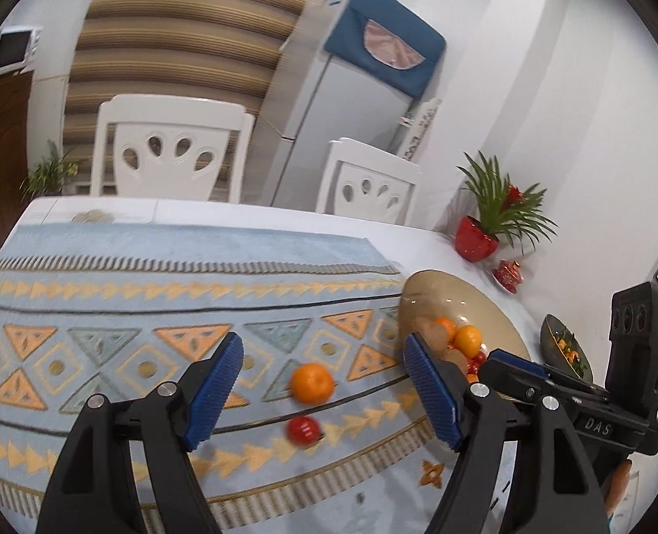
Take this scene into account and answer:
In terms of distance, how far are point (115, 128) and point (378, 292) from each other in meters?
0.625

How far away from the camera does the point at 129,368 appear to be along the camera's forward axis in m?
0.184

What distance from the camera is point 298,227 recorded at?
518 mm

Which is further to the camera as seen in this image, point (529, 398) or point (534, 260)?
point (534, 260)

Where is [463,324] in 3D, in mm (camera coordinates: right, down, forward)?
(241, 102, 431)

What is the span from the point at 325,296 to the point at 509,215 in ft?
2.135

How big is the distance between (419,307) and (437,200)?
0.563m

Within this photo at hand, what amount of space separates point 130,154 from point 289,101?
74.4 centimetres

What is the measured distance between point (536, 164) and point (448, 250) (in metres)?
0.471

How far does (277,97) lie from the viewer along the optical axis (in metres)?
1.096

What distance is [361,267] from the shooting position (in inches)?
18.39

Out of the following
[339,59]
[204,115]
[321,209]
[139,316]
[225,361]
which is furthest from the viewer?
[339,59]

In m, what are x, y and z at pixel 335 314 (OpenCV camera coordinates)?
(0.009, 0.063, 0.351)

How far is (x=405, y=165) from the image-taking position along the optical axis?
0.762 m

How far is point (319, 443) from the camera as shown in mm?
213

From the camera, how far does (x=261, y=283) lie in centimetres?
33.8

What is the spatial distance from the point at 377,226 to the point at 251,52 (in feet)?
4.439

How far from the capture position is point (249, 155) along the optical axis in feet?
4.589

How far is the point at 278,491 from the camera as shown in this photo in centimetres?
16.3

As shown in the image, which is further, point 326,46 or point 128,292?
point 326,46

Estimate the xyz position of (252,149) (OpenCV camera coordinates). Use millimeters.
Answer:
(-426, -658, 1365)

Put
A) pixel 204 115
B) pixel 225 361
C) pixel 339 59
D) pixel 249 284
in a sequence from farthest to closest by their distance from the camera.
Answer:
pixel 339 59 → pixel 204 115 → pixel 249 284 → pixel 225 361

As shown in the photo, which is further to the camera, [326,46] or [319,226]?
[326,46]
